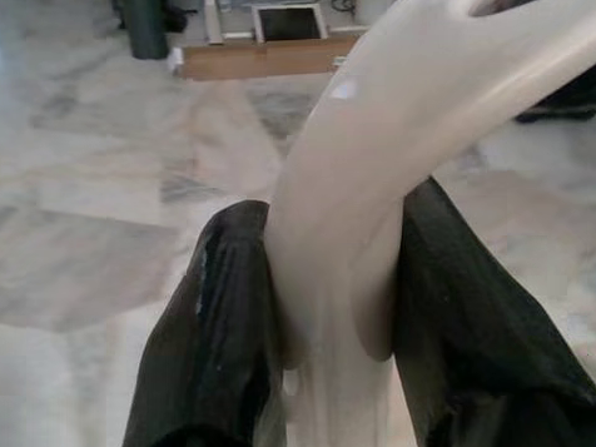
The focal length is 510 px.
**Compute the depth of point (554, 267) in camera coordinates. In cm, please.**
I'd estimate 102.7 centimetres.

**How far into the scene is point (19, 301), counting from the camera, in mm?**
Roughly 919 millimetres.

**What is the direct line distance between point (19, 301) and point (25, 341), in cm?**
Best guess: 9.0 centimetres.

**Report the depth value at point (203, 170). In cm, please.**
Approximately 120.8 centimetres.

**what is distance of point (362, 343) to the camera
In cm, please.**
That's 7.9 centimetres.

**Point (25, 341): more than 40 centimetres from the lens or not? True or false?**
true

